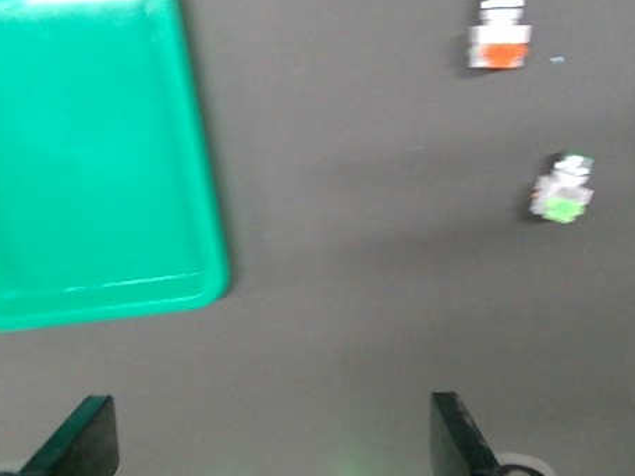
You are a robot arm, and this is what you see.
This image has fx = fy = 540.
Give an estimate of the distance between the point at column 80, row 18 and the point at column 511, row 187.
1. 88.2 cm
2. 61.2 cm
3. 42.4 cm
3.
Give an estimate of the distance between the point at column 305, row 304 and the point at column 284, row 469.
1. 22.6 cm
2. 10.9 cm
1.
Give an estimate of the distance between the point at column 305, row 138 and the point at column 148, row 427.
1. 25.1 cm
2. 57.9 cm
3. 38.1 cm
3.
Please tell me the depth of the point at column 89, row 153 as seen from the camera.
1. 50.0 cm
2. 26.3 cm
1.
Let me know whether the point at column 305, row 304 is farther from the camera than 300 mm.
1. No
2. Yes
2.
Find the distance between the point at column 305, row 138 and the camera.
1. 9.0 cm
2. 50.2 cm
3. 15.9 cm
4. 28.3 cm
2.
